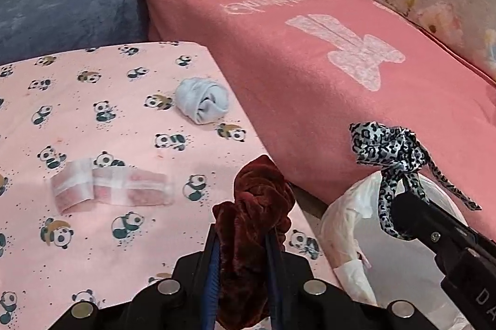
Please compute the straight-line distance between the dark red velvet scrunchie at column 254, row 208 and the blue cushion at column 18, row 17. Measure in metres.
0.696 metres.
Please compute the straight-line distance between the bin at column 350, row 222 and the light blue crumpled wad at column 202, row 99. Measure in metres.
0.211 metres.
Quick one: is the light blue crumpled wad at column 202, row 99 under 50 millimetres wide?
No.
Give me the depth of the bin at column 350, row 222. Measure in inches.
11.2 inches.
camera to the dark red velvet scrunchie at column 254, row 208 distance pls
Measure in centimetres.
11.4 centimetres.
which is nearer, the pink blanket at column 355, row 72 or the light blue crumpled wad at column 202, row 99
The light blue crumpled wad.
